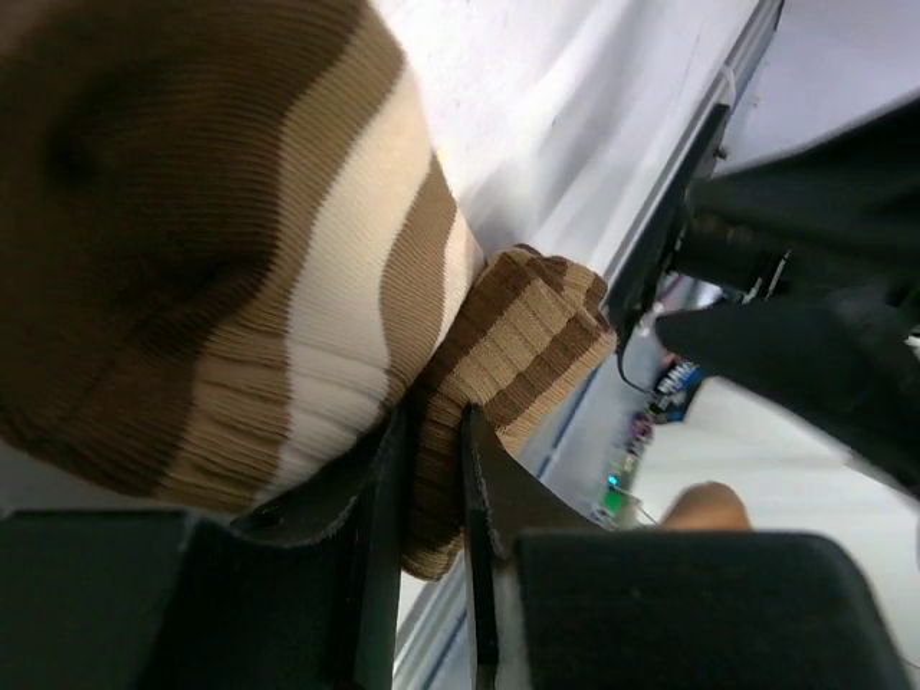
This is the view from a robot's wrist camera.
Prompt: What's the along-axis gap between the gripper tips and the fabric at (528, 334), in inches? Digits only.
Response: 0.5

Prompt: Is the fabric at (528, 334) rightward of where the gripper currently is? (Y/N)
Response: Y

